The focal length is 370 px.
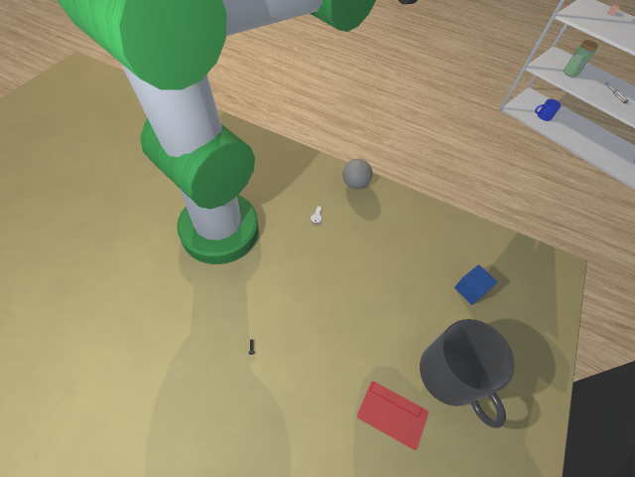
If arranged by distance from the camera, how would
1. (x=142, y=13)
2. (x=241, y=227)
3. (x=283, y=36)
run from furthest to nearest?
(x=283, y=36), (x=241, y=227), (x=142, y=13)

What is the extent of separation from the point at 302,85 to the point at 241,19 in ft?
5.522

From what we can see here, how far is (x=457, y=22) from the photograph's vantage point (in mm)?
2416

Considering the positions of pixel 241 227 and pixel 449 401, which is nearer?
pixel 449 401

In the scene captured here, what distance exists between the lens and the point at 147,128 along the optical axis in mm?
467

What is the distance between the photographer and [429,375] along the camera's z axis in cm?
50.9

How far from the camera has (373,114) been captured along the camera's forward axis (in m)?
1.869

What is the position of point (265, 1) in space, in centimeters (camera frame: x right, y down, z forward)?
(-5.3, -24.2, 38.4)

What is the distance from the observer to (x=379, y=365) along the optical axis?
1.784 ft

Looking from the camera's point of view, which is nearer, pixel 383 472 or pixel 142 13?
pixel 142 13

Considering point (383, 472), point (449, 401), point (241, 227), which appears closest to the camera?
point (383, 472)

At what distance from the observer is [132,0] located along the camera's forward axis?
27.2cm

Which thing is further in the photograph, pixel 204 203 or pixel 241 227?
pixel 241 227

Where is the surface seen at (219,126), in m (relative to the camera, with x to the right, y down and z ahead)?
(-0.117, -0.134, 0.450)

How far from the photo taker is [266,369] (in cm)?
53.1

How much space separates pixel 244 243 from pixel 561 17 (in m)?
1.730

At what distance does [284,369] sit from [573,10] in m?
1.927

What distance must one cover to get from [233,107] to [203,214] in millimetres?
1444

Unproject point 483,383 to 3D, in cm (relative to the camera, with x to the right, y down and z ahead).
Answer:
(23.3, 20.2, 52.5)

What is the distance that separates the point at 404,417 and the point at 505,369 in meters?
0.147

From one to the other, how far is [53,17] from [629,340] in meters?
3.188

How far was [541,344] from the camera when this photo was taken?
0.576 metres

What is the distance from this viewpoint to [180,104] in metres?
0.381
